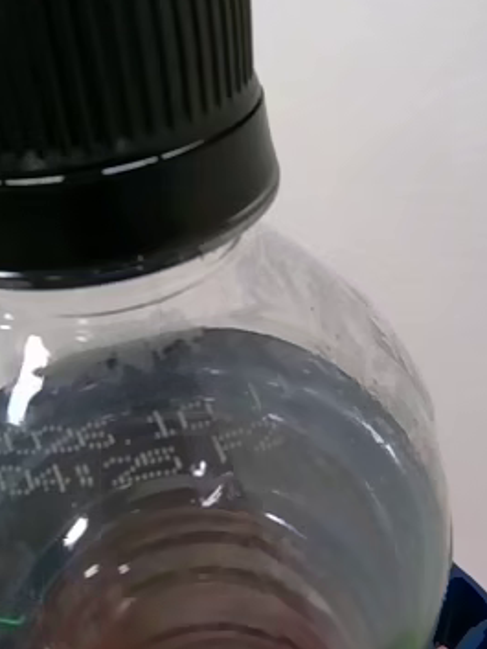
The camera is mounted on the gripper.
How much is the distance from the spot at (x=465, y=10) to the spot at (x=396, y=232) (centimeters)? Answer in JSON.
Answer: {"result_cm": 6.6}
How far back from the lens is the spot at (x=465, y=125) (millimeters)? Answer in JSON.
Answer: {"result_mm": 191}
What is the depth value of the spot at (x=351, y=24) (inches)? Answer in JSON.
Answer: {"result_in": 7.8}
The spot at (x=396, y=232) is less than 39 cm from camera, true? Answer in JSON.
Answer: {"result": true}
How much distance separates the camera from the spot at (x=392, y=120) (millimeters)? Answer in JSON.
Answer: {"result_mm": 204}
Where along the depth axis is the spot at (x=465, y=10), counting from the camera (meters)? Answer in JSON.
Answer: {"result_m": 0.177}
